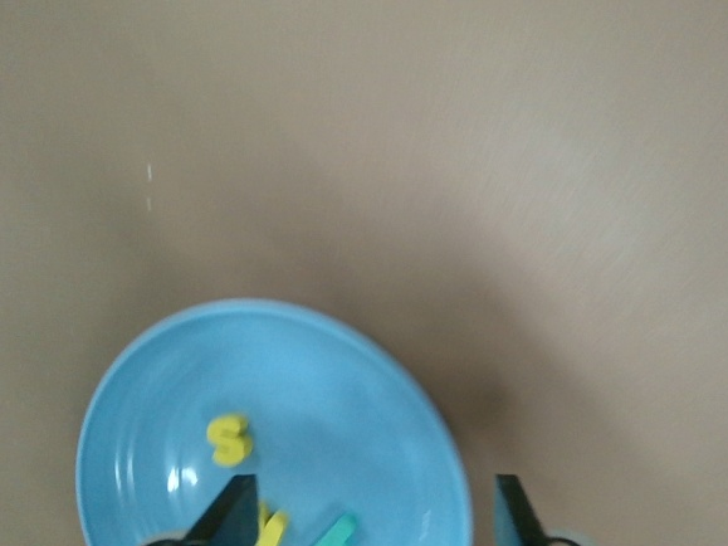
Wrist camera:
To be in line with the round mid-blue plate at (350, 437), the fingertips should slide 0.7 in left.
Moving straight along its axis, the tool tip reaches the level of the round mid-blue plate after 2.8 in.
